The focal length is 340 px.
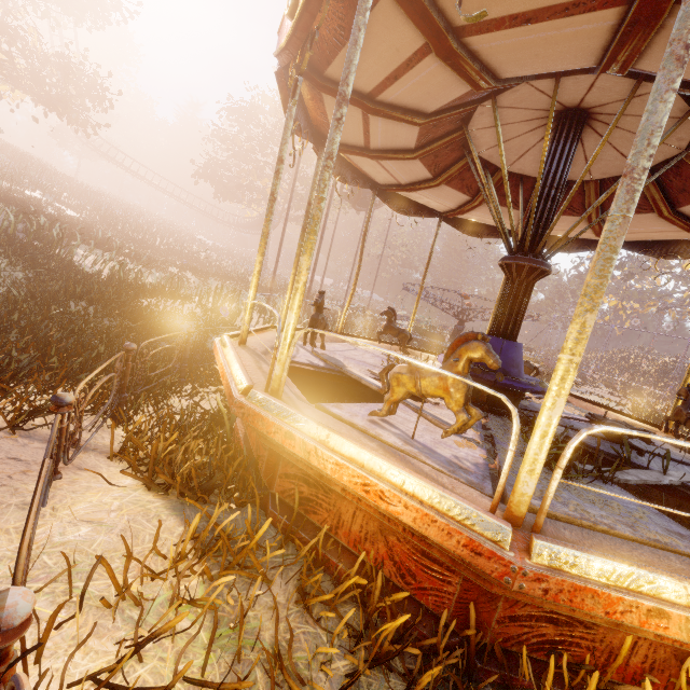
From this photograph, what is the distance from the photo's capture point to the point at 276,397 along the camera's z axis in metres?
2.90

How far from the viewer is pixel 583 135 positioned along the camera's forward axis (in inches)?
199

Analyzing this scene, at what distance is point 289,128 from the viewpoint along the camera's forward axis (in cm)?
421

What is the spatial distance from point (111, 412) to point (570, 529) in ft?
15.9

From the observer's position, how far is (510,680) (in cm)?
196

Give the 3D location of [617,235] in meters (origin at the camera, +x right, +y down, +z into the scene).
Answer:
(1.29, -0.52, 1.63)

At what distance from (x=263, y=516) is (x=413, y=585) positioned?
145cm

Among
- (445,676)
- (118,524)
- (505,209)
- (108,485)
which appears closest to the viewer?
(445,676)

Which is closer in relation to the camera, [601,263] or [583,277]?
[601,263]

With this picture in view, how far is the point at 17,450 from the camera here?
323 cm

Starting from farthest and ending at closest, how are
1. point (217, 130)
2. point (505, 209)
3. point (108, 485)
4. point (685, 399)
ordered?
point (217, 130) → point (505, 209) → point (685, 399) → point (108, 485)

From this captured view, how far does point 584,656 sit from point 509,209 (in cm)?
464

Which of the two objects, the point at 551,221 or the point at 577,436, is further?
the point at 551,221

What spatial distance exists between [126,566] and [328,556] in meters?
1.41

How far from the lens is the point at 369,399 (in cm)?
846

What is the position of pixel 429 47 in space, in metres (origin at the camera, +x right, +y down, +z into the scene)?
(0.78, -2.74, 3.19)

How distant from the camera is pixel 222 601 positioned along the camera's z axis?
2232 millimetres

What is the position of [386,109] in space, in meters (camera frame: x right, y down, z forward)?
(0.52, -2.92, 4.28)

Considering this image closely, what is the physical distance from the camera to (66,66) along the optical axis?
64.8 ft

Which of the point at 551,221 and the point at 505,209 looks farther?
the point at 505,209

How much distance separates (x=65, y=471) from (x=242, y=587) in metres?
2.06

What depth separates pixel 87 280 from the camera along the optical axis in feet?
36.1

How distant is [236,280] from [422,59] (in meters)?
23.1
